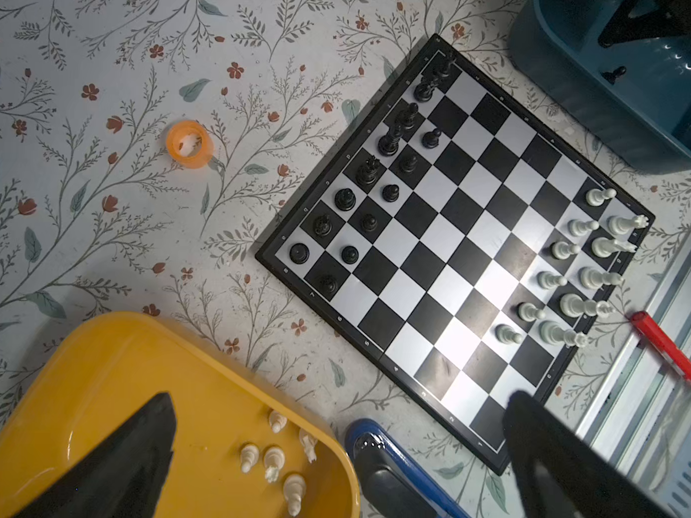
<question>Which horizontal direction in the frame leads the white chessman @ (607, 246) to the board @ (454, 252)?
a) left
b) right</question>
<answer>a</answer>
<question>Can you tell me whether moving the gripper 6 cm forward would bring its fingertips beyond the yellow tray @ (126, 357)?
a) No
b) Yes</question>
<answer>a</answer>
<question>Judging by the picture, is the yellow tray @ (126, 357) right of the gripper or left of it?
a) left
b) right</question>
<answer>a</answer>
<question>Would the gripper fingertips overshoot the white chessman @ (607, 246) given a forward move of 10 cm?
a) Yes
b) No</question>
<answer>b</answer>
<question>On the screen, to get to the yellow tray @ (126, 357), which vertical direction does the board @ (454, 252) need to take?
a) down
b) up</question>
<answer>a</answer>
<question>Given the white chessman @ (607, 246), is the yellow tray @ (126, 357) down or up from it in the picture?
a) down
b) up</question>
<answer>a</answer>
